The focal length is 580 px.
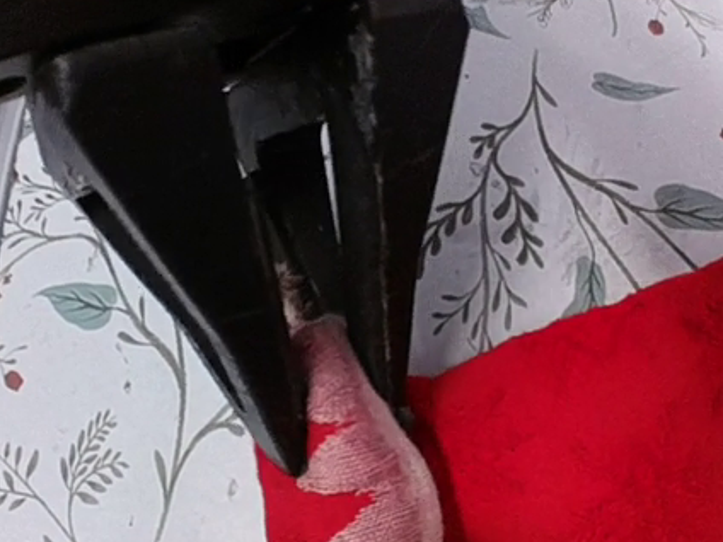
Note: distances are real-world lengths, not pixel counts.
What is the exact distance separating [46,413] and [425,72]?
135 mm

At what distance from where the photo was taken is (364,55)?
75 millimetres

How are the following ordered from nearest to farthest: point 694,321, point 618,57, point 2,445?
point 694,321, point 2,445, point 618,57

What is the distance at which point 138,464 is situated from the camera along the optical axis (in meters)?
0.132

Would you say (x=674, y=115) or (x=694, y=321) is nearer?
(x=694, y=321)

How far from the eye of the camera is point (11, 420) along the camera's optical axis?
14.5 centimetres

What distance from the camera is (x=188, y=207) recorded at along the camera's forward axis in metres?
0.067

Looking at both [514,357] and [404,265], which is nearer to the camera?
[404,265]

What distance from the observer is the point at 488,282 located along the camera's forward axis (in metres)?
0.136

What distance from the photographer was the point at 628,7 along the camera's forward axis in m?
0.171

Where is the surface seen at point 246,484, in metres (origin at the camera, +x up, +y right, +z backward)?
(-0.049, -0.026, -0.125)

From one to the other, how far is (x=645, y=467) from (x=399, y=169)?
7.4cm

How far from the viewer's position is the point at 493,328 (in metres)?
0.131

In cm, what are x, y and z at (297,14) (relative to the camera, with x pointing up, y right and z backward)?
(3.6, -0.9, -7.6)

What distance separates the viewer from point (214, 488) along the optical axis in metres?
0.126

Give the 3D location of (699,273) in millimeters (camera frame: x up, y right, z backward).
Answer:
(-1, 76, -116)

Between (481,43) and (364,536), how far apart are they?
0.493ft

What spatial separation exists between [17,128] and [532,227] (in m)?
0.204

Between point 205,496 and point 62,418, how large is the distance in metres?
0.050

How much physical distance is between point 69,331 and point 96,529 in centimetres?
5.9

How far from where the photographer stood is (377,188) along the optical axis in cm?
8.3

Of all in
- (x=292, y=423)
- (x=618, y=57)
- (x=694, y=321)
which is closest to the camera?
(x=292, y=423)
